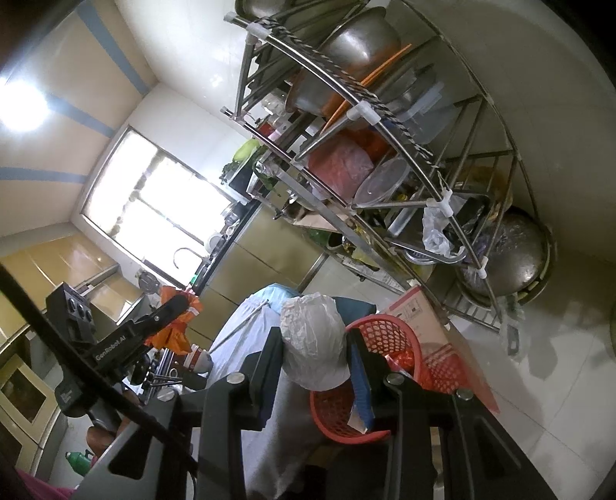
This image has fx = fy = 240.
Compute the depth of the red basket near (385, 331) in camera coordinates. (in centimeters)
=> The camera is 44.6 cm from the red basket near (385, 331).
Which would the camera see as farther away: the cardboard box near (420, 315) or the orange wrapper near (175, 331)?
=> The cardboard box, it's more distant.
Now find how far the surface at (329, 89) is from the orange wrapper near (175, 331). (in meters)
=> Roughly 0.403 m in a straight line.
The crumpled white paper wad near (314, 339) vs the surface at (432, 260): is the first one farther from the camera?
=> Nope.
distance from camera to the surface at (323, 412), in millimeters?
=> The depth is 395 mm.
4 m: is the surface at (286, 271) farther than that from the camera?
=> Nope.
